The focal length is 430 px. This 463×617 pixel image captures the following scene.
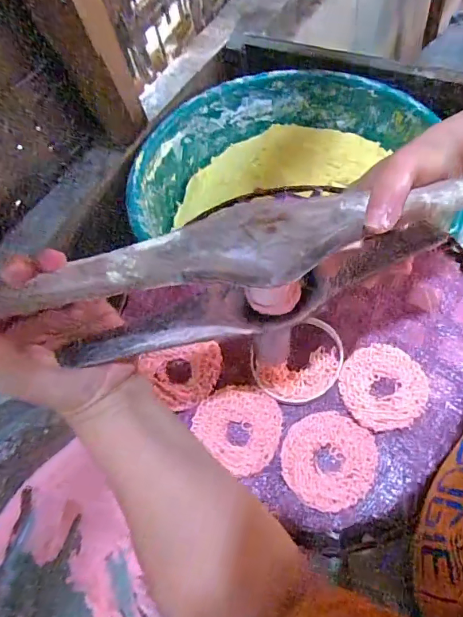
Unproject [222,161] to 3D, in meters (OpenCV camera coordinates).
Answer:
(-0.008, -0.232, 0.689)

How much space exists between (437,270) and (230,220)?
266mm

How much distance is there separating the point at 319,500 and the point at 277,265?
20.5 cm

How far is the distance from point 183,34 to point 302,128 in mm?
352

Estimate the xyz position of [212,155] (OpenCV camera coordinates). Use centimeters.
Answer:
(-2.3, -24.6, 70.5)

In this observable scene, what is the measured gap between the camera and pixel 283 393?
1.280 ft

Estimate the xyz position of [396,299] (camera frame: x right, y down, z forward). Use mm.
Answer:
(170, -9, 417)

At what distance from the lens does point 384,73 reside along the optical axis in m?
0.600

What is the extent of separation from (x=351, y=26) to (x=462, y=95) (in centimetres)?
132.2

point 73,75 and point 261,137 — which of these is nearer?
point 73,75

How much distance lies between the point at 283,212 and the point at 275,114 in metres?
0.489

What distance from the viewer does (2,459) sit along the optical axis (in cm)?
49.4

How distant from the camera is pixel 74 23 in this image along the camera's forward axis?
541mm

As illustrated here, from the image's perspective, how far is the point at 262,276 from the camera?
0.259 m

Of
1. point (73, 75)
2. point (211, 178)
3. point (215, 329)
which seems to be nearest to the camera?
point (215, 329)

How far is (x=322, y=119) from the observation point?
681 millimetres

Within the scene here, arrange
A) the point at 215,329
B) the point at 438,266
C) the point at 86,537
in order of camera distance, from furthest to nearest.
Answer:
1. the point at 86,537
2. the point at 438,266
3. the point at 215,329

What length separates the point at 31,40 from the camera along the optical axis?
1.803 ft

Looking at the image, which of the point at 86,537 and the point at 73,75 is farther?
the point at 73,75

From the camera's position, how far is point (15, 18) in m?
0.527

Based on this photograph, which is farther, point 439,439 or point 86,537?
point 86,537

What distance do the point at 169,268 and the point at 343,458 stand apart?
8.68 inches

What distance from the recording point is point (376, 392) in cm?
37.6
